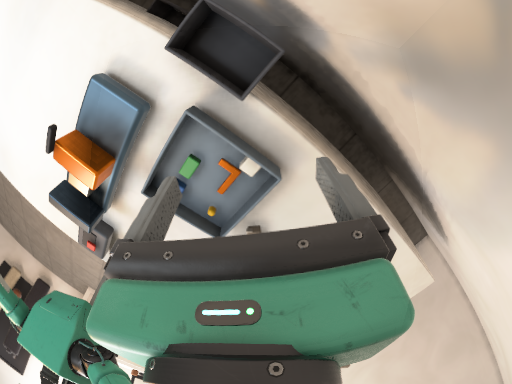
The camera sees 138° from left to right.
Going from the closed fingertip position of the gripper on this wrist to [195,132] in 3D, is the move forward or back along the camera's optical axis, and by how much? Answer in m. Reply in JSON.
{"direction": "forward", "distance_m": 0.140}

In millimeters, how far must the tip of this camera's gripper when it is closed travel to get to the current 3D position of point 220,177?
189

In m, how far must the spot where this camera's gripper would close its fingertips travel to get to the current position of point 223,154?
0.172

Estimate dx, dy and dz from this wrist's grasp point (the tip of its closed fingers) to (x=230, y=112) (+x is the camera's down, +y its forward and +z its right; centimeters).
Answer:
(-10.5, 13.2, -2.9)

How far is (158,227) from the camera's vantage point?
0.402 ft

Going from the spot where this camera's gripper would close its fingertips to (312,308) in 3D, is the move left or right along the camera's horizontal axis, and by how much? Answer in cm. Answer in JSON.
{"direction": "right", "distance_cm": 2.3}

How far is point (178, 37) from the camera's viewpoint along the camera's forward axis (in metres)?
0.195

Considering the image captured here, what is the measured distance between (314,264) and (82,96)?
0.435m

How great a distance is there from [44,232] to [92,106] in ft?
9.023

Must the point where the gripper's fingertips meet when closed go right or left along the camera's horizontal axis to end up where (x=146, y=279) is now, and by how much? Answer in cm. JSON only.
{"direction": "left", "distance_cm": 3.2}

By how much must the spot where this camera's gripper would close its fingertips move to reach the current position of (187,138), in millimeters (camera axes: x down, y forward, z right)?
(-71, 145, -98)

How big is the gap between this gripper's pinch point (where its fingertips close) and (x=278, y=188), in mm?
207

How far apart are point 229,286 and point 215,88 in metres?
0.284

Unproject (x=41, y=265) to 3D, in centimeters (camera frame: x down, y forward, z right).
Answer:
(121.6, 205.9, -354.9)

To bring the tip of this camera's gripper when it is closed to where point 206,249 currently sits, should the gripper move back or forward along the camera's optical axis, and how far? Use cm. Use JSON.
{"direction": "back", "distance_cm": 8.9}

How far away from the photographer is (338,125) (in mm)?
1039

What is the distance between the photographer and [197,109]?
283mm

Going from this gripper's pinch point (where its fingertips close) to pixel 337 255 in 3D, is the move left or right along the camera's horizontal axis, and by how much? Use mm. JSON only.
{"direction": "right", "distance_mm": 35}

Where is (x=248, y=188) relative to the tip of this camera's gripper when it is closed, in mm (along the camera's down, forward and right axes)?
(6, 193, -5)

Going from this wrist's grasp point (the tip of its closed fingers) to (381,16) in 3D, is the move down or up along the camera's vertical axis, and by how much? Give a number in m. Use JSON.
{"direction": "up", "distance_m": 0.129}
